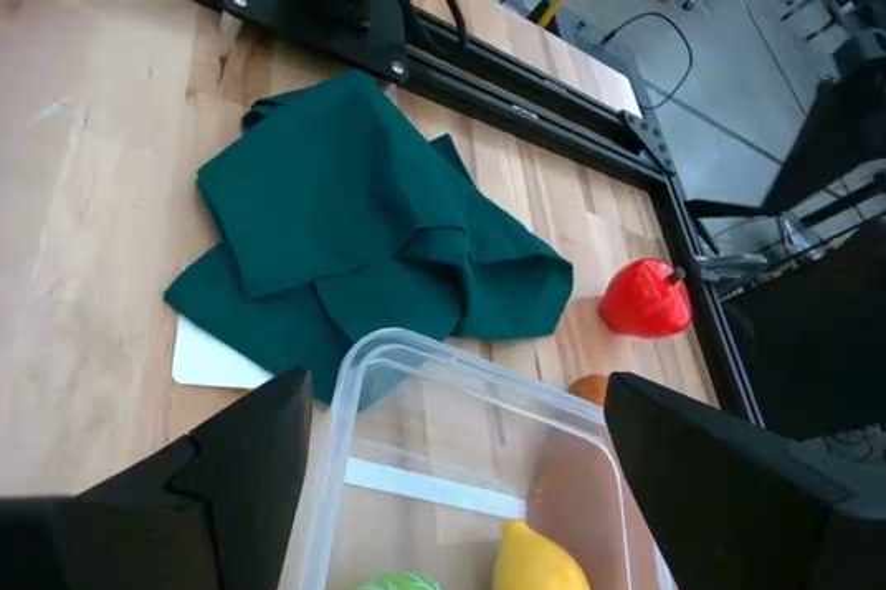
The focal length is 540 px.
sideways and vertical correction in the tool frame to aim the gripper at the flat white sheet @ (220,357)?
The alignment correction needed for the flat white sheet @ (220,357) in the gripper frame is 9.3cm to the left and 5.1cm down.
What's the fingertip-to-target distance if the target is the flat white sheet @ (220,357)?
Measured at the fingertips, my distance to the flat white sheet @ (220,357) is 16.1cm.
